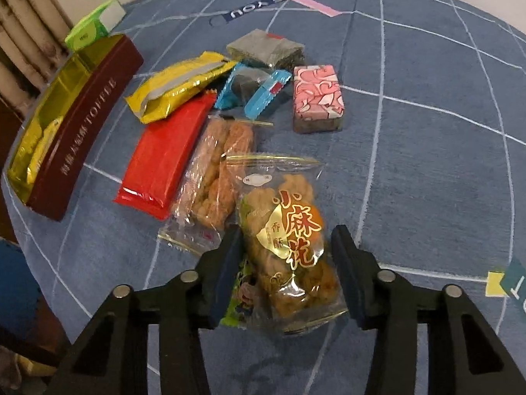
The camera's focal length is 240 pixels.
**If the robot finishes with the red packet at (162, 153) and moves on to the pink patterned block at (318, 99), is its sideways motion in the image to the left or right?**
Right.

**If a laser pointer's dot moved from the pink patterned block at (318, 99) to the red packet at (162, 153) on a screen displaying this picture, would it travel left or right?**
Left.

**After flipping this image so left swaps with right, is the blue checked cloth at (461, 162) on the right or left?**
Left.

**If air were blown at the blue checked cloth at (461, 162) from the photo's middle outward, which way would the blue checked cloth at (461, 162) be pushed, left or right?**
Right.

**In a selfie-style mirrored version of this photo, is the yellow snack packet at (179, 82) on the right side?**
Yes.

